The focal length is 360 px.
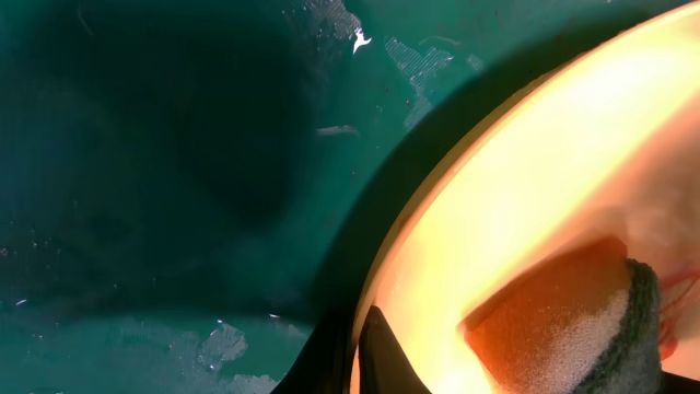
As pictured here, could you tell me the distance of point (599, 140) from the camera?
95 millimetres

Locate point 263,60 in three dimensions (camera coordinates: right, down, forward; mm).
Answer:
(-18, -28, 72)

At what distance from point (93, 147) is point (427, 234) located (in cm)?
7.7

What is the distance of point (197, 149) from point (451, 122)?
0.058 meters

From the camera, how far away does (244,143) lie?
0.077 metres

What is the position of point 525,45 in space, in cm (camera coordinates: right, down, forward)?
(4.0, -3.5, 8.1)

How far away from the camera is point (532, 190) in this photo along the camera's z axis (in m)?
0.096

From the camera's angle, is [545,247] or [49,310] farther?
[545,247]

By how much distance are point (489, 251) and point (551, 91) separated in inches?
1.75

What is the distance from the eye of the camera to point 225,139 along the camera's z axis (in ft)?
0.249

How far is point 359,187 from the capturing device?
3.38 inches

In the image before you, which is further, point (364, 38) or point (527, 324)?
point (527, 324)

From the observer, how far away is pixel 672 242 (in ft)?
0.384

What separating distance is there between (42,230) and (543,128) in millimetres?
117

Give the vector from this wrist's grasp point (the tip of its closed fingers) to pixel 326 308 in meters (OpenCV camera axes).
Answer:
(-0.006, -0.004, 0.002)

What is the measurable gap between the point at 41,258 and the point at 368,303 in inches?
2.99

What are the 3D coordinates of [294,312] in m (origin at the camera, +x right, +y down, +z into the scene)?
(-0.015, 0.031, 0.095)

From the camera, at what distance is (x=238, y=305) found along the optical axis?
91mm

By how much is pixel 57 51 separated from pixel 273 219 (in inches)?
2.02

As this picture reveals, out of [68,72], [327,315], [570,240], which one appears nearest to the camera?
[68,72]

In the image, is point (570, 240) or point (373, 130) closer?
point (373, 130)

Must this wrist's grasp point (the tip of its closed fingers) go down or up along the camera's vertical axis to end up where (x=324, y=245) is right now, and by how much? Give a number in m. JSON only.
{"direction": "up", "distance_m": 0.022}

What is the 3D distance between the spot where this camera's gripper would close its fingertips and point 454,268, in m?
0.033

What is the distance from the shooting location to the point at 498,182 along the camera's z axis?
0.092 metres

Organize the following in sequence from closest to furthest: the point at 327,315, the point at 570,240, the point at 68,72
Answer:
the point at 68,72 → the point at 327,315 → the point at 570,240

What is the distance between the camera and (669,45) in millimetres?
89

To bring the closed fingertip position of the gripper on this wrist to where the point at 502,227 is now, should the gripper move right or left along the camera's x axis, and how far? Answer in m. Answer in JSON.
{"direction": "right", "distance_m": 0.043}
